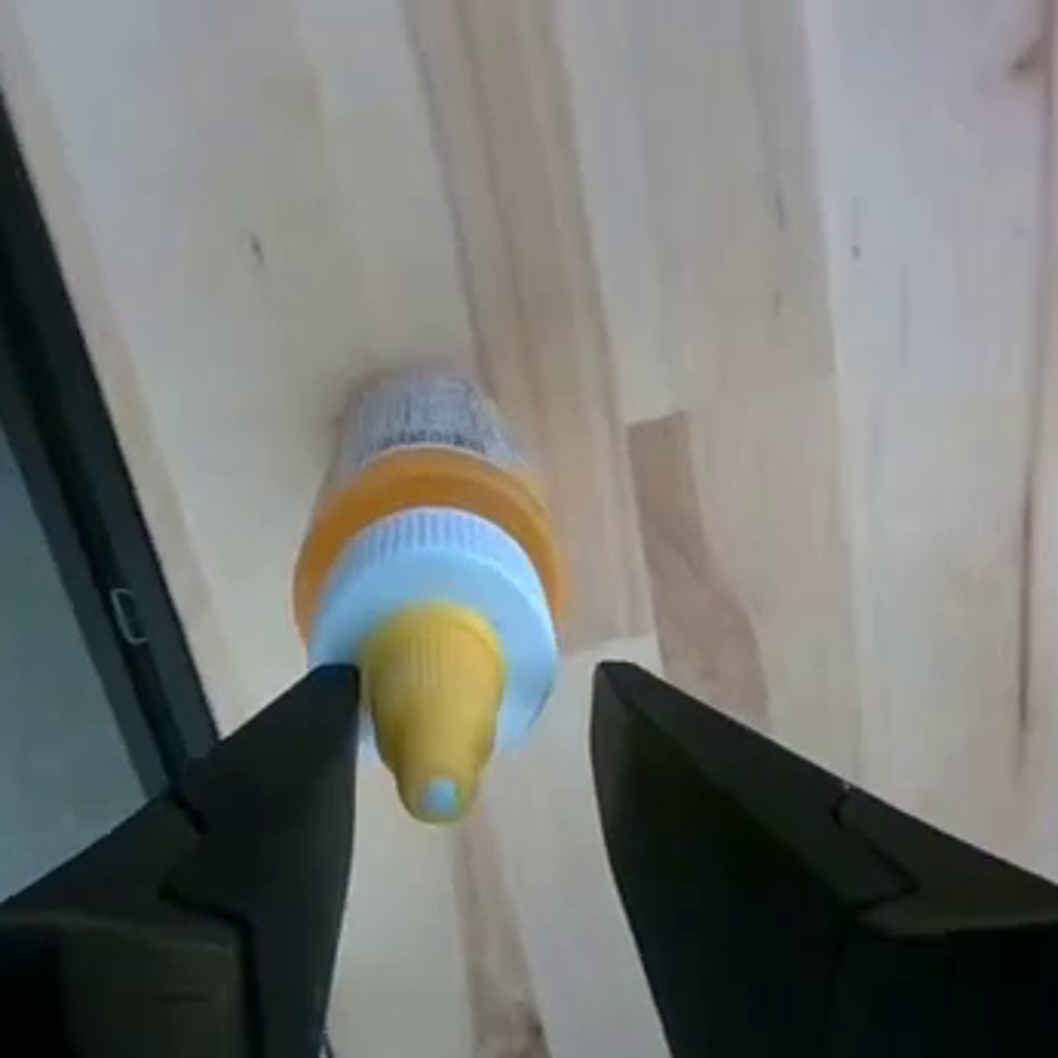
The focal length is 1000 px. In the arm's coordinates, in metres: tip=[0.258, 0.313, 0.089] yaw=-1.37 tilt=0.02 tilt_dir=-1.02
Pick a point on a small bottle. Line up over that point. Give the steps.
Small bottle: at (427, 565)
Where the gripper would land: (497, 715)
Error right in the picture ≈ -0.007 m
Error up in the picture ≈ 0.013 m
Picture right, in the arm's axes = (cos(yaw), sin(yaw)) = (cos(-1.37), sin(-1.37)) = (0.199, -0.980)
Picture up, in the arm's axes = (-sin(yaw), cos(yaw)) = (0.980, 0.199)
Move = error right * picture right + error up * picture up = -0.007 * (0.199, -0.980) + 0.013 * (0.980, 0.199) = (0.011, 0.009) m
New position = tip + move = (0.258, 0.313) + (0.011, 0.009) = (0.269, 0.322) m
Length of the move = sqrt(0.011^2 + 0.009^2) = 0.014 m
Already lined up (within 0.02 m)? 0.014 < 0.02, so yes
